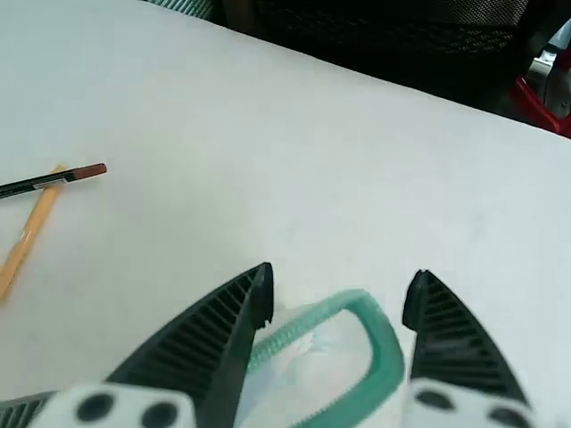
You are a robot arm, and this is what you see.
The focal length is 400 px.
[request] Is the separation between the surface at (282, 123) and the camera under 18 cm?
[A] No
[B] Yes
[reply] [A] No
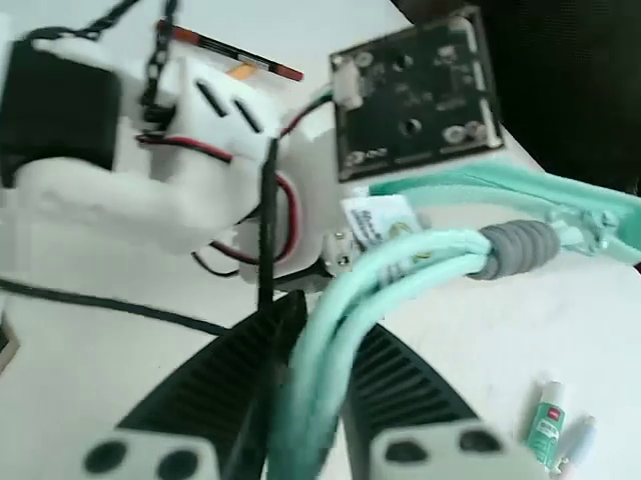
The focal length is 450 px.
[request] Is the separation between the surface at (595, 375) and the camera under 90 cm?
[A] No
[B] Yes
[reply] [B] Yes
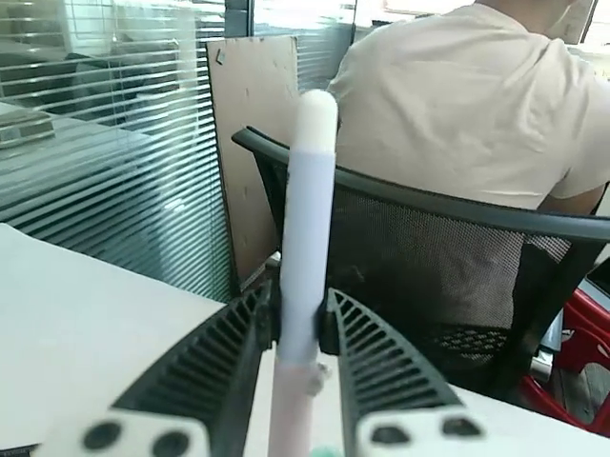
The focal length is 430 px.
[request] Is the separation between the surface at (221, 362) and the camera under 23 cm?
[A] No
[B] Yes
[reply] [B] Yes
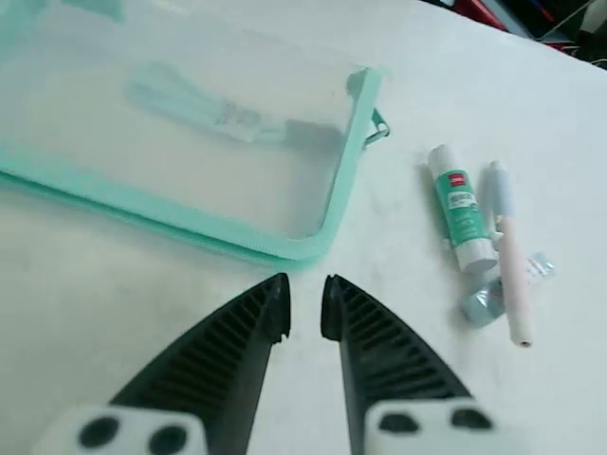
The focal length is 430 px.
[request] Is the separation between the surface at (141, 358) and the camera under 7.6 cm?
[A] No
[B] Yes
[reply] [A] No
